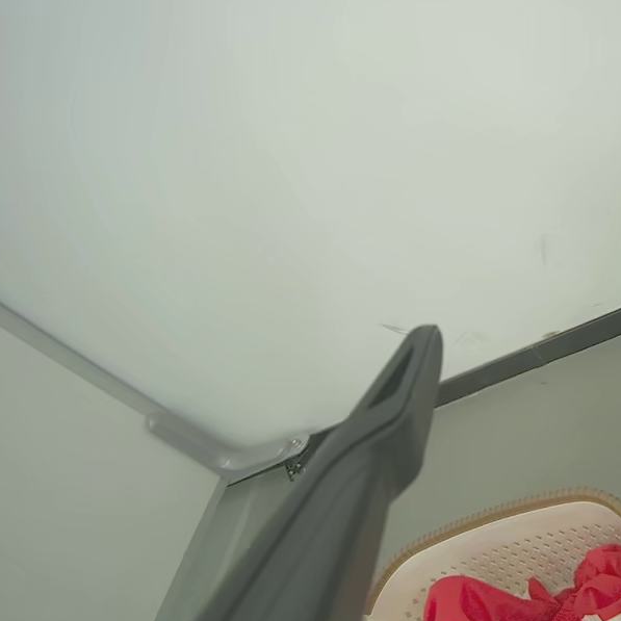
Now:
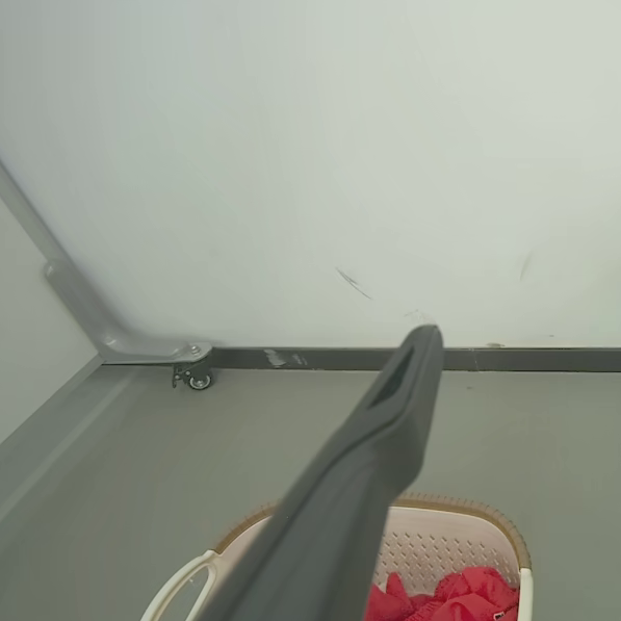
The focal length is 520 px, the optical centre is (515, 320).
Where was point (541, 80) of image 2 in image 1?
[477, 73]
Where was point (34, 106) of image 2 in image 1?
[79, 292]
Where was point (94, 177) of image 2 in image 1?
[151, 330]
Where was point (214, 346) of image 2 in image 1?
[311, 434]
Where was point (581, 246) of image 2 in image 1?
[586, 208]
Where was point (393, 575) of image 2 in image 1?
[532, 580]
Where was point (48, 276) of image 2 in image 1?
[151, 428]
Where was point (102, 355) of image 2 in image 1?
[224, 477]
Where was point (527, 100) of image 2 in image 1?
[474, 96]
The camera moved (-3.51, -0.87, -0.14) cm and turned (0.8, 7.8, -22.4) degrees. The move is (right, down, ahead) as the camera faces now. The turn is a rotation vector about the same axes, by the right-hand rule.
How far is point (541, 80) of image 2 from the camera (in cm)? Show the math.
Same point in image 1: (477, 73)
Lens distortion: small
Without the rotation = (477, 73) rotated by (-0.8, -7.8, 22.4) degrees = (504, 71)
Shift in x = 504 - 541 = -37 px
Pixels from centre = 504 - 515 = -11 px
Depth = (focal length * move right - pixels from centre * move ahead) / shift = (520 * (-3.51) - (-11) * (-0.14)) / (-37) = (-1825.2 - 1.54) / (-37) = -1826.74 / (-37) = 49.4 cm
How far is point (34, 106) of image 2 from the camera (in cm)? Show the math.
Same point in image 1: (79, 292)
Lens distortion: too large to triangulate
Depth by eye: about 63.8 cm
